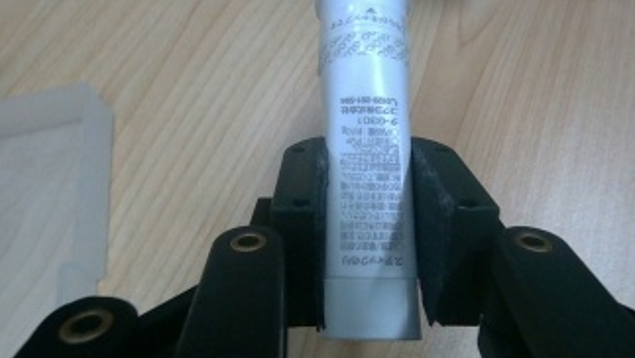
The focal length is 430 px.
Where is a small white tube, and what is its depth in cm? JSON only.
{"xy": [370, 294], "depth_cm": 8.9}
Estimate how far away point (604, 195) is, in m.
0.143
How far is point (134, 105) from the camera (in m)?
0.180
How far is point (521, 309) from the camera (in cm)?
6.1
